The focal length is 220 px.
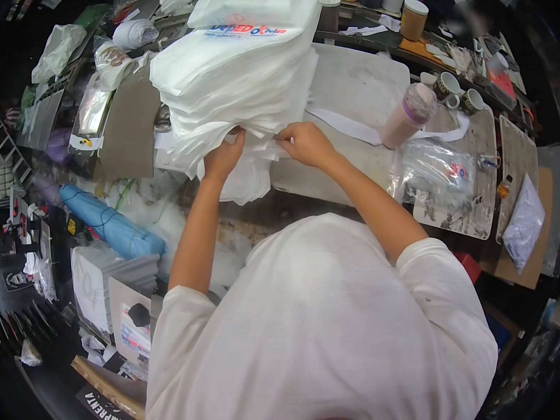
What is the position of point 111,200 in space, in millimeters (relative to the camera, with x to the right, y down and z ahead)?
(-1642, -86, 1646)

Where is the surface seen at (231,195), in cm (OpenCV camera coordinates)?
(-13.0, -3.9, 57.8)

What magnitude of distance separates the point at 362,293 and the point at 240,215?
4.316 ft

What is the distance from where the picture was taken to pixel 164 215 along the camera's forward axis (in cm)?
156.5

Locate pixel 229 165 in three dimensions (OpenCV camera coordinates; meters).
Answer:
(-0.098, -0.087, 0.409)

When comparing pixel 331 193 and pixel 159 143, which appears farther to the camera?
pixel 159 143

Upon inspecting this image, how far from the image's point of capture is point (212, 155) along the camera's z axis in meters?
0.395

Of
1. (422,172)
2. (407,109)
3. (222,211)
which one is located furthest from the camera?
(222,211)

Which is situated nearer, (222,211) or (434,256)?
(434,256)

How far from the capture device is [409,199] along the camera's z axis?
22.90 inches

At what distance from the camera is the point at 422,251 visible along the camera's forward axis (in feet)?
0.946

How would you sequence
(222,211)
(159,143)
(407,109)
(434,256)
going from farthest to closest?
(222,211)
(159,143)
(407,109)
(434,256)

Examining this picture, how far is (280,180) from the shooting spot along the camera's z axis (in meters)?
0.635

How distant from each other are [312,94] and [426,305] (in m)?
0.627

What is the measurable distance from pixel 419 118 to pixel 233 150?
0.398 metres

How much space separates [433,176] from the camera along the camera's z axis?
525 mm

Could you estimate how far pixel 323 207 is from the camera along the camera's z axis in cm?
158.9

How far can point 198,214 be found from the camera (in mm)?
390

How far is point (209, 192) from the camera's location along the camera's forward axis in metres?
0.401

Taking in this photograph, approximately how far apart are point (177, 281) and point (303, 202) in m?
1.241

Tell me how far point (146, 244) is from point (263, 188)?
1368mm

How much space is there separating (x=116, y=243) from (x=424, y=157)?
2.066m
